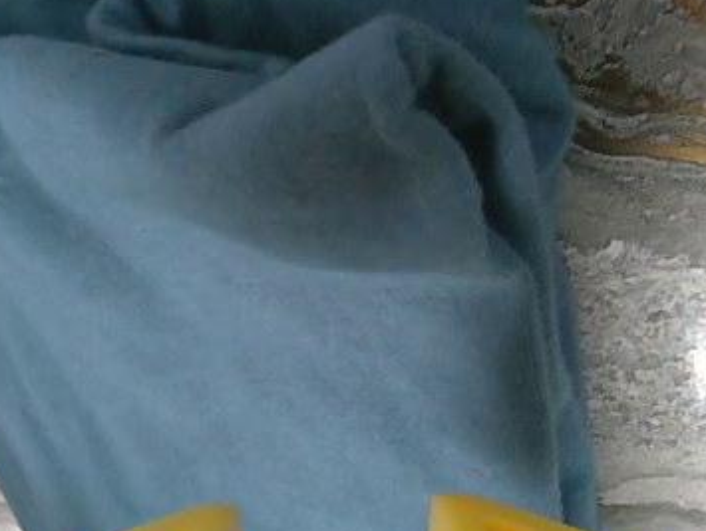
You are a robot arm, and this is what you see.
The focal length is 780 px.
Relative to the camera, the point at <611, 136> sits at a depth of 11cm.
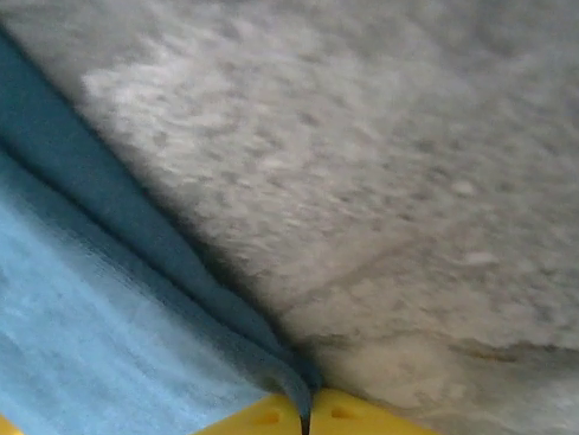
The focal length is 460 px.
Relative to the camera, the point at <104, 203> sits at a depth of 8cm.
